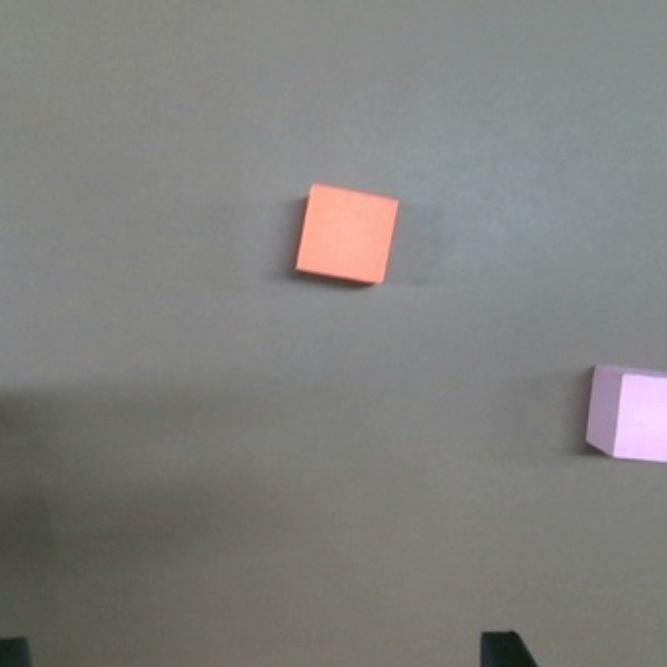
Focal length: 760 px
- Which border of the image, left or right, is nearer to the pink block seen at (644, 412)?
= right
- Would sliding the orange block seen at (347, 241) rightward in the image start closing the horizontal gap to the pink block seen at (644, 412)?
= yes
